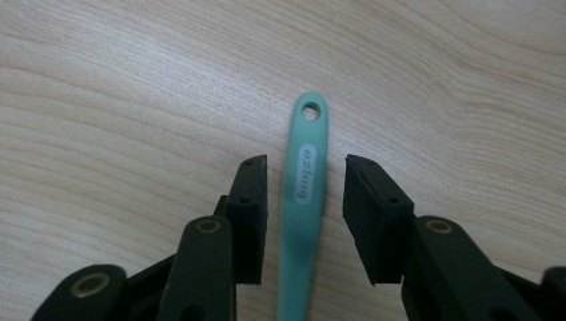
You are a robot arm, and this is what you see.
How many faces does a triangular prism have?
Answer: A triangular prism has five faces.
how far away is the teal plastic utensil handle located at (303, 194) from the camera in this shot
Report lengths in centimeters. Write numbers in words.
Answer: Twelve centimetres
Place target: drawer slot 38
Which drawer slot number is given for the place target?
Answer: Slot 38
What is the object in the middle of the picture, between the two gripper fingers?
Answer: It is a long, slim plastic handle with a round hole at its top end and a pale label on it.
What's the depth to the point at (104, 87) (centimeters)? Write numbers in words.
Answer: Thirteen centimetres
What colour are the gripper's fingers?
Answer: Black
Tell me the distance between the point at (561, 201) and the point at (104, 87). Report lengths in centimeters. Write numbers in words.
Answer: Twenty-one centimetres
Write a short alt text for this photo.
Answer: A robot gripper's two fingers sit on either side of a teal handle on a wood-grain surface.
